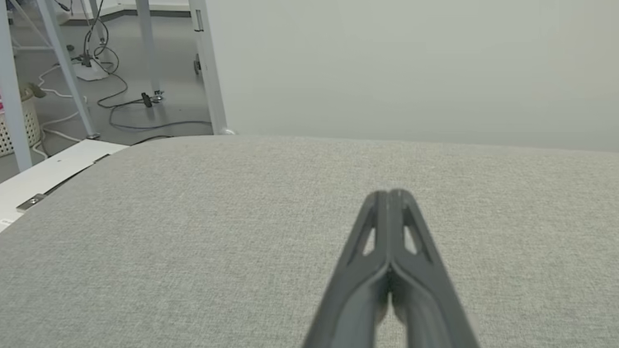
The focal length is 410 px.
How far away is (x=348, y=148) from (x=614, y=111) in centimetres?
47.8

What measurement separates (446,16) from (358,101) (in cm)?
20.2

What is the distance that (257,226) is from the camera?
338 mm

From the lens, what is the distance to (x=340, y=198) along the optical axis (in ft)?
1.187

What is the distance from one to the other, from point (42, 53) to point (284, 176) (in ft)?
8.118

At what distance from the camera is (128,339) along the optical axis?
0.260 meters

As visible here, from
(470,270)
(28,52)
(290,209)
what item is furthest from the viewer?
(28,52)

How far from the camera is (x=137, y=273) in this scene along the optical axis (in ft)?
1.014

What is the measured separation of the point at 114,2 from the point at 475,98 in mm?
2776

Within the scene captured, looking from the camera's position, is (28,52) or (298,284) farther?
(28,52)

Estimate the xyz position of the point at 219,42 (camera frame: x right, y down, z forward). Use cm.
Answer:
(-14.9, -22.6, 71.9)

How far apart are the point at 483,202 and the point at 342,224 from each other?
0.416ft

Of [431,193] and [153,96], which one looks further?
[153,96]

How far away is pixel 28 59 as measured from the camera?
2.258 m

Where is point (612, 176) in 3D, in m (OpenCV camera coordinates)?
(0.309, 0.003, 0.366)

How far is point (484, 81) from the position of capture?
0.627m

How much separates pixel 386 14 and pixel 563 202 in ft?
1.351

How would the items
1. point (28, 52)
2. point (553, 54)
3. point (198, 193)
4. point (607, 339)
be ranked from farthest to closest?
point (28, 52) → point (553, 54) → point (198, 193) → point (607, 339)

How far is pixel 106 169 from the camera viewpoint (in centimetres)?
47.3

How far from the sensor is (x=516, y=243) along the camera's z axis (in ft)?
0.947

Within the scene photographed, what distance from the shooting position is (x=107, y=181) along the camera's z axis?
44.6 centimetres

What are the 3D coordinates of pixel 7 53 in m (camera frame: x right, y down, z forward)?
(-0.672, -0.272, 0.992)

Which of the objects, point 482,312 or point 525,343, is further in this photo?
point 482,312
